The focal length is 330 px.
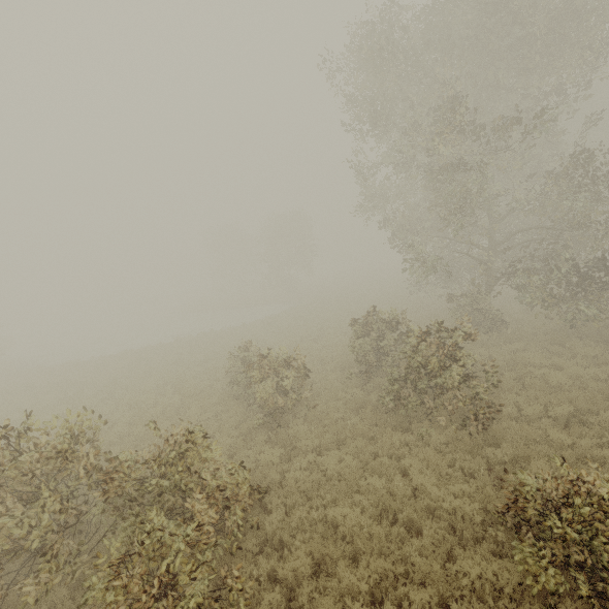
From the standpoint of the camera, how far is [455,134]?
13.1 m

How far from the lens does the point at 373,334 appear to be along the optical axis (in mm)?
12826

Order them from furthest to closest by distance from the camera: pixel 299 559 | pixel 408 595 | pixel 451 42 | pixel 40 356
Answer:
pixel 40 356 → pixel 451 42 → pixel 299 559 → pixel 408 595

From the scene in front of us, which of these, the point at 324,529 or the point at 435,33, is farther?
the point at 435,33

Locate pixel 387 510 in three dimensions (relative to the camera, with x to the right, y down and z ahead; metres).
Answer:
(1.68, 4.20, 6.71)

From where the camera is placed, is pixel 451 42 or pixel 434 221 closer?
pixel 451 42

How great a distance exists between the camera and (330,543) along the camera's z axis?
6.07 meters

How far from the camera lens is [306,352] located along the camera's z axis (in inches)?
698

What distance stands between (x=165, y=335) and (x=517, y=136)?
32.2 metres

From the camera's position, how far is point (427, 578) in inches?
210

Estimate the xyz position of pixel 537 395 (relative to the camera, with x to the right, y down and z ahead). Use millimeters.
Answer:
(6904, 2727, 9934)

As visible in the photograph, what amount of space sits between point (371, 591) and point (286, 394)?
654 centimetres

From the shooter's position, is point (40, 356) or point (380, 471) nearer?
point (380, 471)

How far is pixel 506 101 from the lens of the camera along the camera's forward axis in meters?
17.8

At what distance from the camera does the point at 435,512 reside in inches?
263

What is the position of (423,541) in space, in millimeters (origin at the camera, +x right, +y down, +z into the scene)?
(2137, 4270, 5946)

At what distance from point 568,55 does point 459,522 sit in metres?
17.4

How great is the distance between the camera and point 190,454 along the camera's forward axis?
21.5 ft

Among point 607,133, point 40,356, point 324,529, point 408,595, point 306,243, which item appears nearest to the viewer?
point 408,595

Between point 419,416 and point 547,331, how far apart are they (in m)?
9.72

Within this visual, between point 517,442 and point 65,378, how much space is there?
2505 centimetres

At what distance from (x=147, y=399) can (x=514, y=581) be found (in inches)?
548
